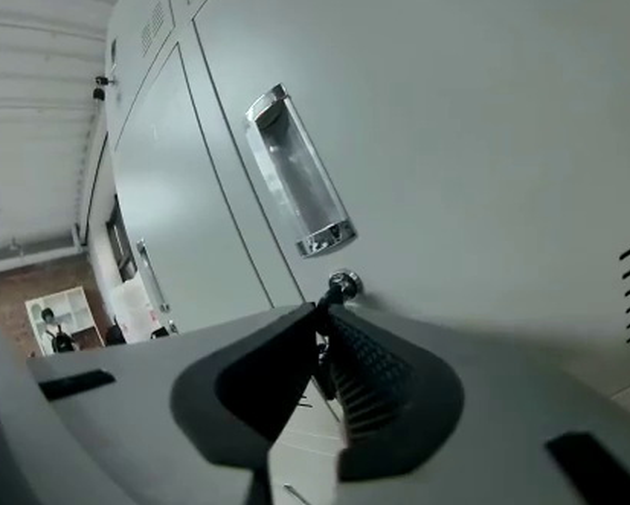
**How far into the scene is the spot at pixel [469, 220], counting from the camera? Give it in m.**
0.093 m

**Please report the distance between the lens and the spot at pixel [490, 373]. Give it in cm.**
12.7 cm

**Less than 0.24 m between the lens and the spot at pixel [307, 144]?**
Yes

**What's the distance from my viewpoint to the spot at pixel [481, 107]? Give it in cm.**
7.3 cm

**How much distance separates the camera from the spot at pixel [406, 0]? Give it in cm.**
6.7 cm

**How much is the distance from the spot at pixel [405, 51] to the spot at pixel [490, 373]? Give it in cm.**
19.7 cm

